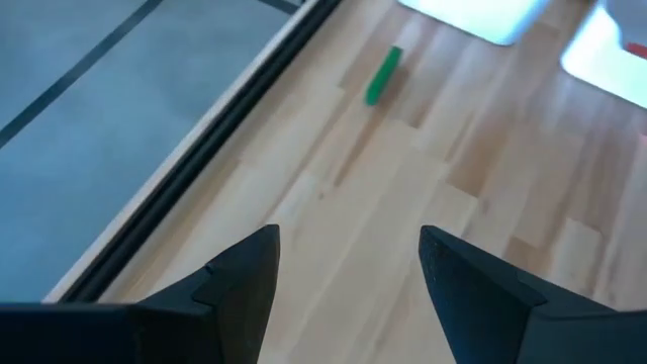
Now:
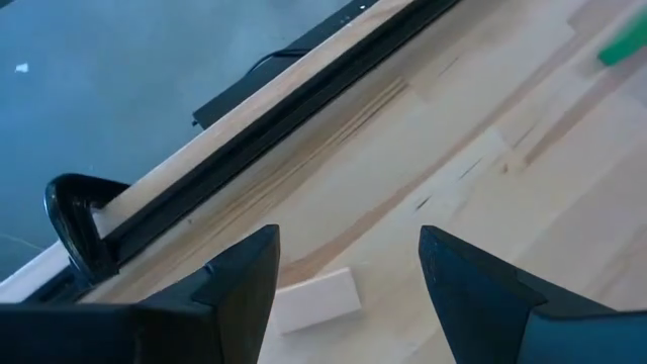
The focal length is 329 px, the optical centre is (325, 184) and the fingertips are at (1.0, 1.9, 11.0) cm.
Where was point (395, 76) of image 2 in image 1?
[228, 158]
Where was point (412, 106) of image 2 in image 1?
[246, 174]
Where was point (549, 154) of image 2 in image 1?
[349, 175]
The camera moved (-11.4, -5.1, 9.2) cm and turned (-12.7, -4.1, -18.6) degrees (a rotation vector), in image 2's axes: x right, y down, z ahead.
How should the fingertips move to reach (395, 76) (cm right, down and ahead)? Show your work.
Same point in image 1: (228, 158)
Lens distortion: small
Without the rotation = (228, 158) rotated by (12.7, 4.1, 18.6) degrees = (274, 57)
Parallax in x = 274 - 395 = -121 px
Pixels from centre = 274 - 325 = -51 px
Depth = (focal length × move right - pixels from centre × move ahead) / parallax = (329 × (-11.4) - (-51) × 9.2) / (-121) = (-3750.6 - (-469.2)) / (-121) = -3281.4 / (-121) = 27.1 cm
Right of the camera = (x - centre x) × depth / focal length = (395 - 325) × 27.1 / 329 = 5.8 cm
Down from the camera = (y - centre y) × depth / focal length = (76 - 184) × 27.1 / 329 = -8.9 cm
Offset = (right, down, depth) - fingertips = (5.8, -8.9, 27.1) - (1.0, 1.9, 11.0) = (4.8, -10.8, 16.1) cm
Is that point where the fingertips would close? no
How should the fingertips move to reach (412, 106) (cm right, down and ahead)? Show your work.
Same point in image 1: (246, 174)
Lens distortion: small
Without the rotation = (246, 174) rotated by (12.7, 4.1, 18.6) degrees = (287, 79)
Parallax in x = 287 - 412 = -125 px
Pixels from centre = 287 - 325 = -38 px
Depth = (focal length × move right - pixels from centre × move ahead) / parallax = (329 × (-11.4) - (-38) × 9.2) / (-125) = (-3750.6 - (-349.6)) / (-125) = -3401 / (-125) = 27.2 cm
Right of the camera = (x - centre x) × depth / focal length = (412 - 325) × 27.2 / 329 = 7.2 cm
Down from the camera = (y - centre y) × depth / focal length = (106 - 184) × 27.2 / 329 = -6.4 cm
Offset = (right, down, depth) - fingertips = (7.2, -6.4, 27.2) - (1.0, 1.9, 11.0) = (6.2, -8.3, 16.2) cm
Is that point where the fingertips would close? no
